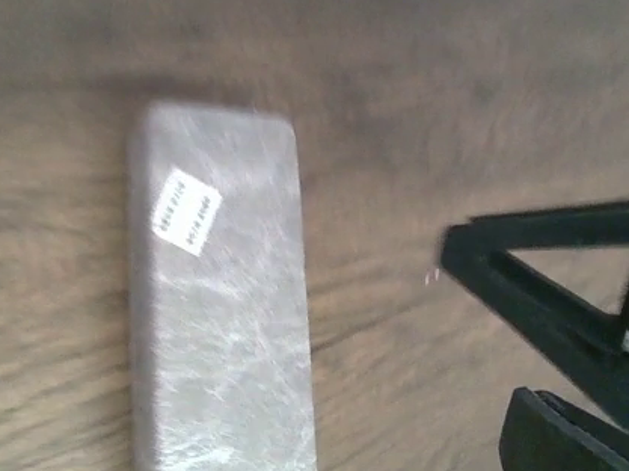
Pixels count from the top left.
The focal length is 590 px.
Question: Find the left/right offset of the white sticker relative to the tips of the gripper.
Answer: 0.021 metres to the left.

Question: What's the approach-axis offset to the white sticker from the fingertips?
Answer: 0.128 metres.

